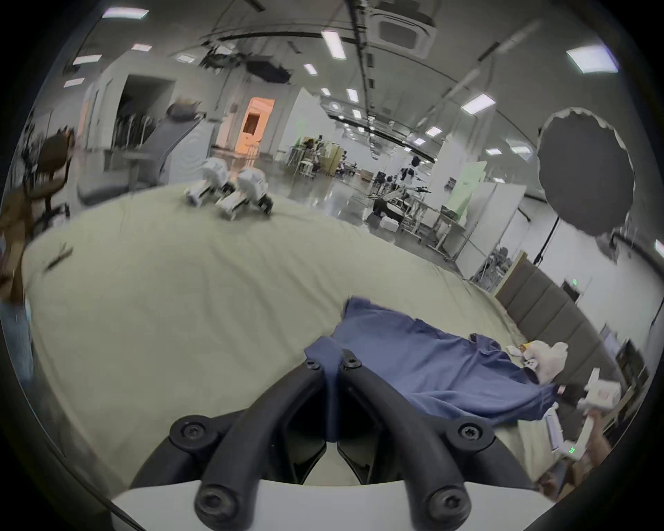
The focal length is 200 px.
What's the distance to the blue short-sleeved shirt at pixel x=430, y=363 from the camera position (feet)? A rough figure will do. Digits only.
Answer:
1
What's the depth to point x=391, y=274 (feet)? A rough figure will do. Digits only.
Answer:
2
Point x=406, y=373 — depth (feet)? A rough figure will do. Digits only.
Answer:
1
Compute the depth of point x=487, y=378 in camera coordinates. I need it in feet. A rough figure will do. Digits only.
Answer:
1
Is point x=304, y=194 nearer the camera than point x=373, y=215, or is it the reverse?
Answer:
point x=304, y=194
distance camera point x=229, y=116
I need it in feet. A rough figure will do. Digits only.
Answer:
16
